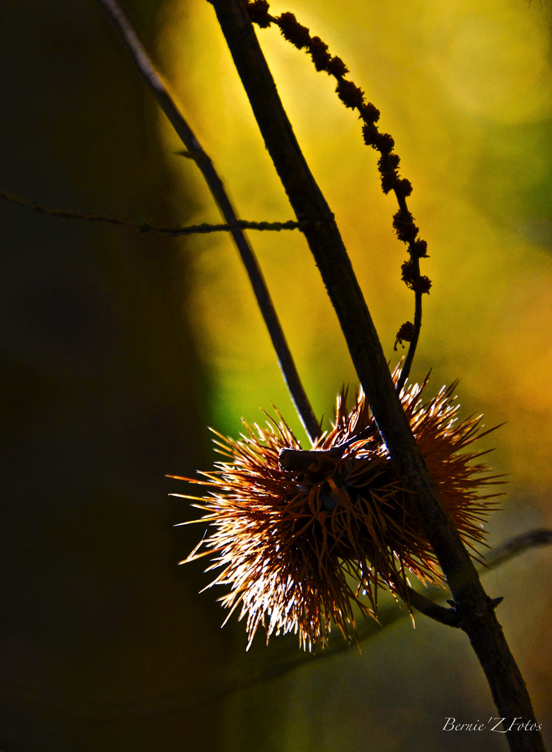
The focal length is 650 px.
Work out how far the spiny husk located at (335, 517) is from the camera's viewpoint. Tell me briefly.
Its depth is about 13.4 centimetres.
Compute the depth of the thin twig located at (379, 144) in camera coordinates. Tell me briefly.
It's roughly 12.5 centimetres from the lens.
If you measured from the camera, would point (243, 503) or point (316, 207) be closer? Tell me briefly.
Point (316, 207) is nearer.
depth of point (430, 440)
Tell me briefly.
I'd estimate 14.7 centimetres.
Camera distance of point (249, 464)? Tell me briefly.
Its depth is about 15.3 centimetres.
